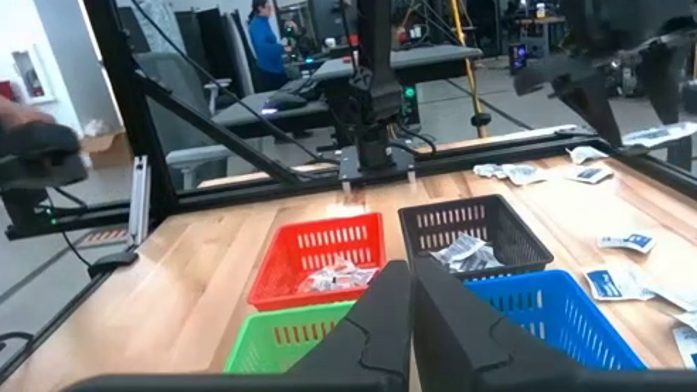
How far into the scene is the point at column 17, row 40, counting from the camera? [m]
The distance from the camera to the point at column 17, row 40 is 3.623 meters.
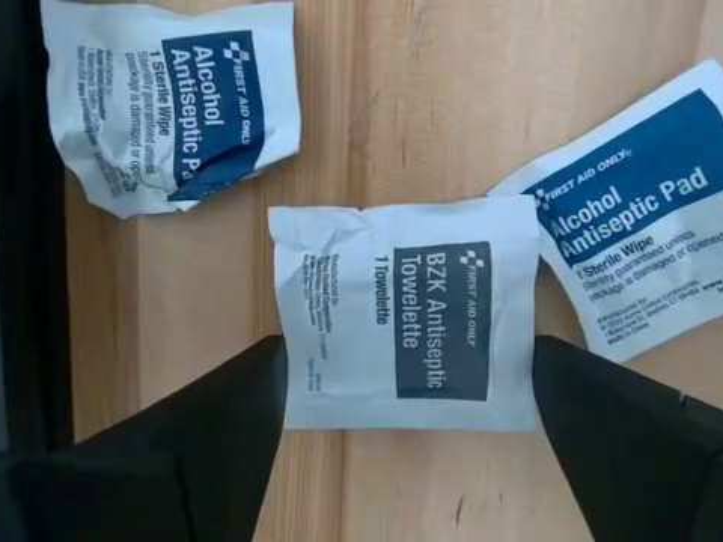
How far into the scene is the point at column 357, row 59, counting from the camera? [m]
The distance from the camera to the point at column 357, row 59 is 0.098 meters.
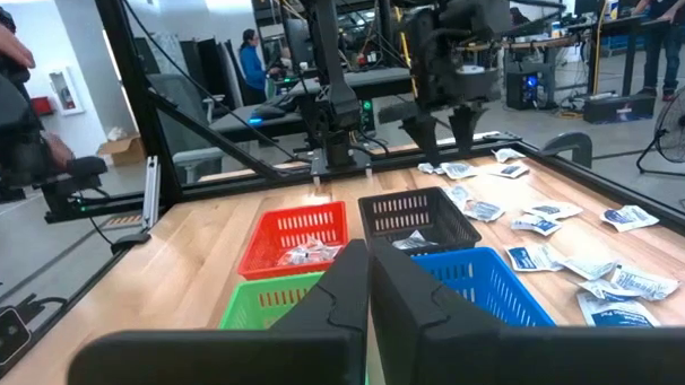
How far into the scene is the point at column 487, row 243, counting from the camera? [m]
The distance from the camera to the point at column 487, row 243 is 0.453 meters.
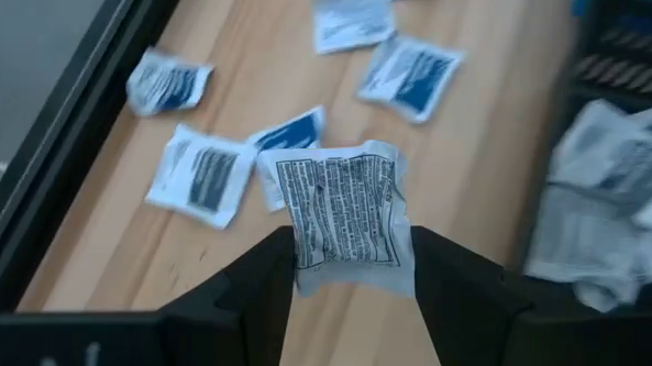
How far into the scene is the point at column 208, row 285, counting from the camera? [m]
The distance from the camera to the point at column 208, row 285 is 0.068 meters.
